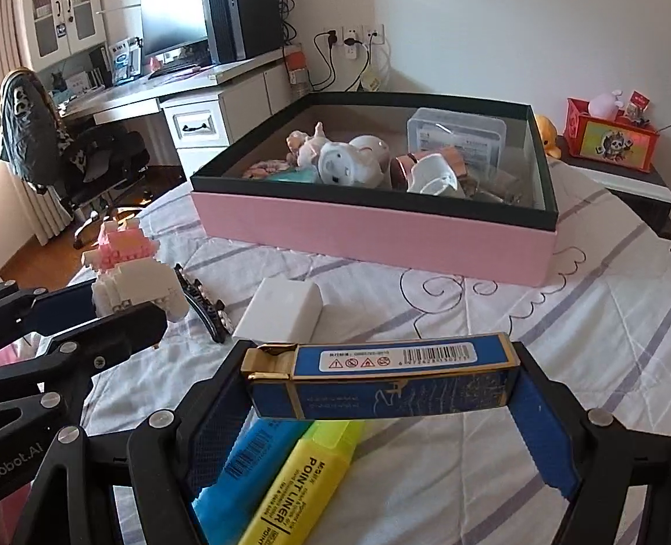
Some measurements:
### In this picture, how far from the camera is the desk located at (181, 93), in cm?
107.9 centimeters

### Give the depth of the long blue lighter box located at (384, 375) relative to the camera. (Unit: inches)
3.7 inches

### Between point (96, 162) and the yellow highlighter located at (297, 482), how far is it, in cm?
192.2 centimeters

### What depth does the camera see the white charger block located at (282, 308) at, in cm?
21.0 centimeters

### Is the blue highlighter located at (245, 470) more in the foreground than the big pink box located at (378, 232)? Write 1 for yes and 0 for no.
1

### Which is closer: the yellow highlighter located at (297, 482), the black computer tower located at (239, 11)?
The yellow highlighter

